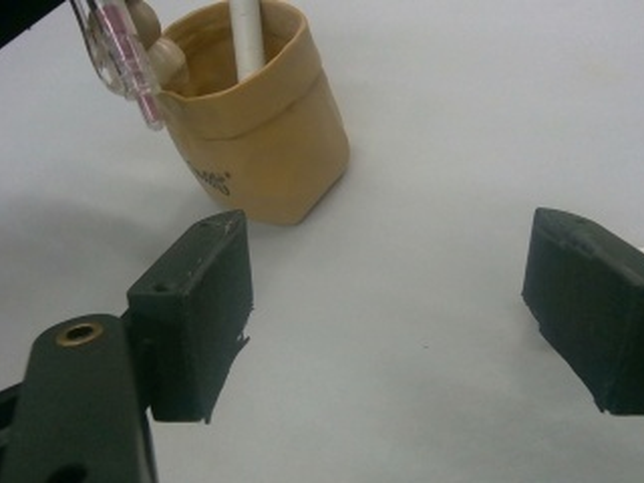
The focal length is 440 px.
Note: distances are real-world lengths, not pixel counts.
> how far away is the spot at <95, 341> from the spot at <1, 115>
About 40.6 cm.
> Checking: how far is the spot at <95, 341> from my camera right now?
About 6.9 cm.
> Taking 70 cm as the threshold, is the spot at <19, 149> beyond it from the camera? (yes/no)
No.
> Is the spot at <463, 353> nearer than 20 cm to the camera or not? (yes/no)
Yes.
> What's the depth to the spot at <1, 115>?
About 38.1 cm.
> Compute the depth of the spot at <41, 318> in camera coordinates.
About 22.6 cm.
